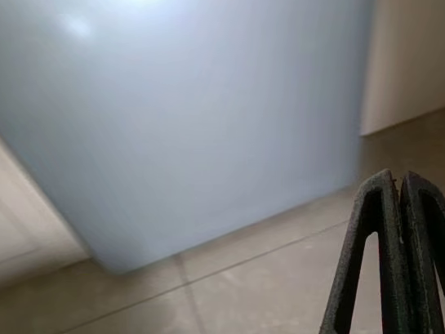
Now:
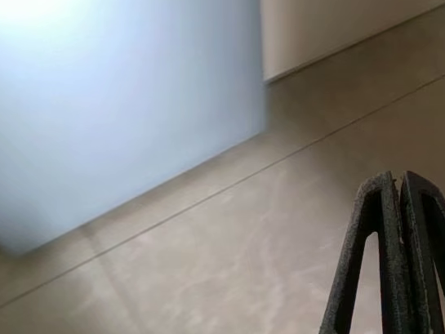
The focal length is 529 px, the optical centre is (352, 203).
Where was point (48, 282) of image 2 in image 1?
[138, 303]
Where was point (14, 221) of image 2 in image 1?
[117, 247]
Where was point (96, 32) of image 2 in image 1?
[216, 96]
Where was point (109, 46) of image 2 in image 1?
[225, 108]
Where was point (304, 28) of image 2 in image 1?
[406, 92]
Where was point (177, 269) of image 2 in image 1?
[253, 310]
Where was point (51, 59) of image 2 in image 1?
[173, 117]
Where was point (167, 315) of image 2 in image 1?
out of view
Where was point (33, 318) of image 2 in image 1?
out of view
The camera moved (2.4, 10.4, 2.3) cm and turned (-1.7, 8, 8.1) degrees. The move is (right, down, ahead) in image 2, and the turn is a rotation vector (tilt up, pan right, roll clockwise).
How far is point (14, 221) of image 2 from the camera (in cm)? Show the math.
Same point in image 1: (117, 247)
Lens distortion: small
Without the rotation = (117, 247) rotated by (1.7, -8, -8.1) degrees = (32, 274)
Shift in y = 274 − 221 = 53 px
Pixels from centre = 274 − 203 = 71 px
Depth = (focal length × move down − pixels from centre × move ahead) / shift = (529 × 10.4 − 71 × 2.3) / 53 = (5501.6 − 163.3) / 53 = 5338.3 / 53 = 100.7 cm
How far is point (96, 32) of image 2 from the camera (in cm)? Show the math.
Same point in image 1: (216, 96)
Lens distortion: small
Without the rotation = (216, 96) rotated by (1.7, -8, -8.1) degrees = (117, 101)
Shift in y = 101 − 32 = 69 px
Pixels from centre = 101 − 203 = -102 px
Depth = (focal length × move down − pixels from centre × move ahead) / shift = (529 × 10.4 − (-102) × 2.3) / 69 = (5501.6 − (-234.6)) / 69 = 5736.2 / 69 = 83.1 cm
